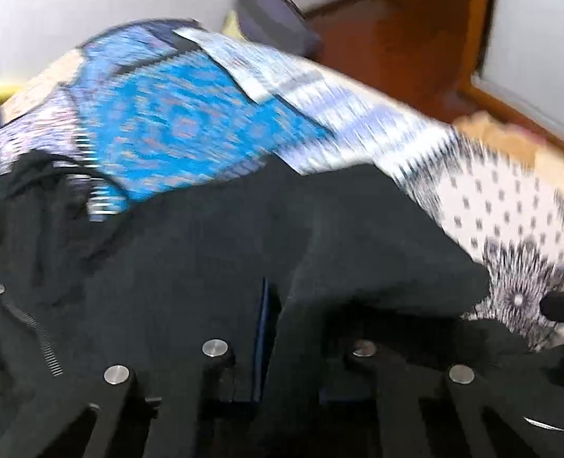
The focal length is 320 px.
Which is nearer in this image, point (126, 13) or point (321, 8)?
point (126, 13)

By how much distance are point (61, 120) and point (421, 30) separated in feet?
5.50

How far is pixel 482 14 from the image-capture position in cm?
67.7

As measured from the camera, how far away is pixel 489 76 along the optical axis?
2.825 ft

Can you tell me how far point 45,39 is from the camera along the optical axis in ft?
2.59

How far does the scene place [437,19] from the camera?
1.31 meters

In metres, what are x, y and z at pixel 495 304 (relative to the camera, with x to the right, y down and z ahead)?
(0.155, 0.059, 0.194)

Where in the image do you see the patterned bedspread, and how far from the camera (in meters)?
[193, 119], 0.369 meters

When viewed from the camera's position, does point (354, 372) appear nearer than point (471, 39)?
Yes

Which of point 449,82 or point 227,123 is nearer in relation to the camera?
point 227,123

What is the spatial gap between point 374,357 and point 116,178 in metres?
0.30

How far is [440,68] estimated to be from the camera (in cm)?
114.7

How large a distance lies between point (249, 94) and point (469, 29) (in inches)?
34.12

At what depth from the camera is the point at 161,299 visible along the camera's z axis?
0.637 ft

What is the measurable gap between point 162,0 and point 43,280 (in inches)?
50.68

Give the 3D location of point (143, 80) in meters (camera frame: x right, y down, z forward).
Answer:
(-0.187, -0.195, 0.369)

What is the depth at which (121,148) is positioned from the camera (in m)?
0.34

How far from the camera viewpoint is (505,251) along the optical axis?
0.687 ft
